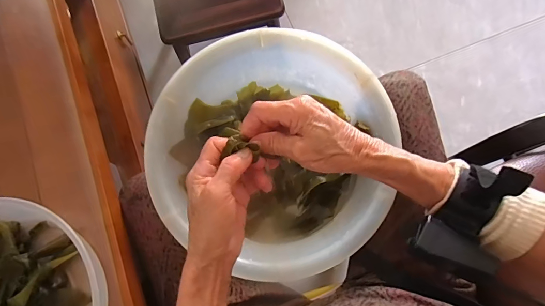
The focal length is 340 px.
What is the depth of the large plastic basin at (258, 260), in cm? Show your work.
Opposite edges: (144, 145), (401, 145)
True span ≈ 36.6 cm
Span in pixels = 401 − 144 = 257 px
Depth = focal length × true span ÷ span in pixels = 340 × 36.6 ÷ 257 = 48.4 cm
